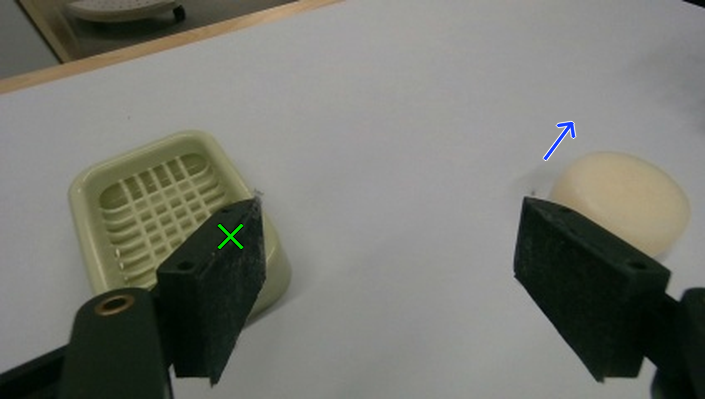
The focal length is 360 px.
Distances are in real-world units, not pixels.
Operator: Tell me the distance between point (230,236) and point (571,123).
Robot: 29.7 cm
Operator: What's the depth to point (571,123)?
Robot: 28.6 cm
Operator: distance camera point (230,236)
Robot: 7.9 cm
